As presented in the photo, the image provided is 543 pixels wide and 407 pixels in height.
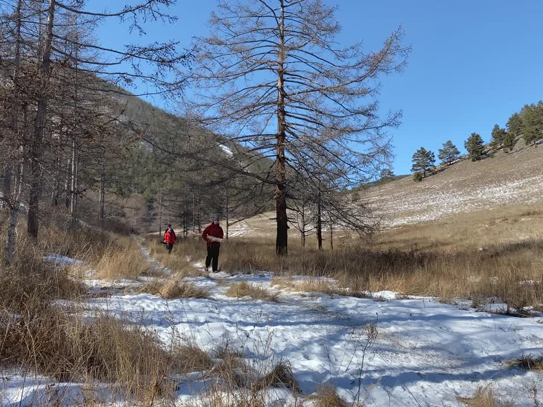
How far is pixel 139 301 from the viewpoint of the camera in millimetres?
4746

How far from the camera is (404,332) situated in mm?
3413

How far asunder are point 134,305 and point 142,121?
144 inches

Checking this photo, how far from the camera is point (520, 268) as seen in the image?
6.59 m

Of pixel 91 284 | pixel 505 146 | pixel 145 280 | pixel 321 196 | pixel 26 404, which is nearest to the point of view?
pixel 26 404

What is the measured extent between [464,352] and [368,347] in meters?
0.89

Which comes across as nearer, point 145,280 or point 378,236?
point 145,280

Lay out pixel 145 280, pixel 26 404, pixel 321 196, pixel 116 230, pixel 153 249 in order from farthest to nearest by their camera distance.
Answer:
pixel 116 230
pixel 153 249
pixel 321 196
pixel 145 280
pixel 26 404

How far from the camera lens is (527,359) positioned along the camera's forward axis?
8.33 ft

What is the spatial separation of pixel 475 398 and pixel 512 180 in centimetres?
4819

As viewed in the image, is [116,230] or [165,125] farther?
[116,230]

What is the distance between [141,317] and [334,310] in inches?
93.1

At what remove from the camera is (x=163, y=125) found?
9.76m

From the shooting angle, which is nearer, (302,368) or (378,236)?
(302,368)

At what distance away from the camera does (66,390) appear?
2113mm

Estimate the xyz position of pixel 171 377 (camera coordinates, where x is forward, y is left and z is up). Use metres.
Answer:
(2.41, 0.70, -1.24)

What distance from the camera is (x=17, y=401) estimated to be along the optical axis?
80.8 inches

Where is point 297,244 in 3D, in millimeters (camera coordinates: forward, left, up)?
(19079, -1549, -2382)

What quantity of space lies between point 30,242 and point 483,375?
8.08m

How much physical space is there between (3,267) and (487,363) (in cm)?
535

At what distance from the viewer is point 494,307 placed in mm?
4218

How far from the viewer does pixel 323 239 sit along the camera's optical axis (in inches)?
963

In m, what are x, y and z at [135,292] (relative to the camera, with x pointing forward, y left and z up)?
(5.36, 2.11, -1.39)
